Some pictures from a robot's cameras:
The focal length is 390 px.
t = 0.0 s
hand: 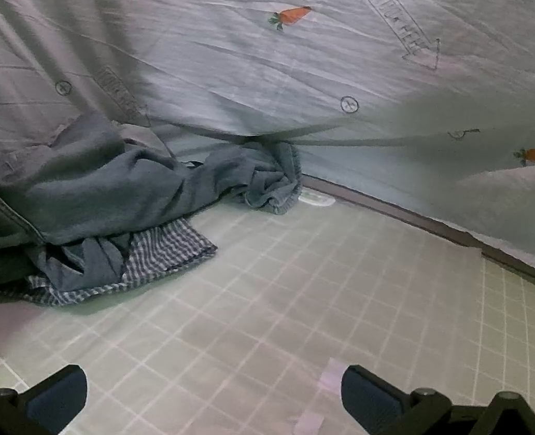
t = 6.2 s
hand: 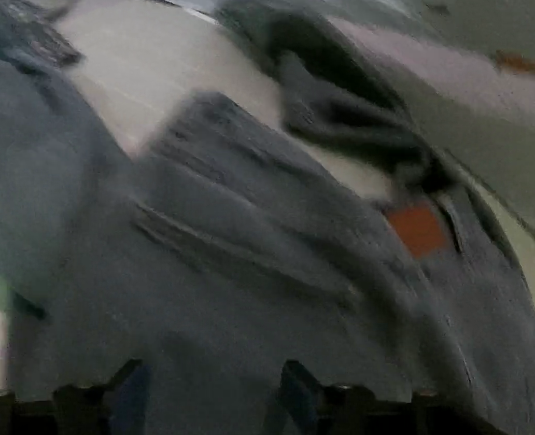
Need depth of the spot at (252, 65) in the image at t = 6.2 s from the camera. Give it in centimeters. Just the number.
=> 46.7
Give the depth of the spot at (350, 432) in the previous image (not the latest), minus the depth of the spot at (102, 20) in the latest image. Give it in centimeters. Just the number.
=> -13.6
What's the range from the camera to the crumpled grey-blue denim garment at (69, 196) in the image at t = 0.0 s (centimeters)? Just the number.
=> 39.6
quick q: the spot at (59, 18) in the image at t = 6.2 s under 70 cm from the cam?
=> yep
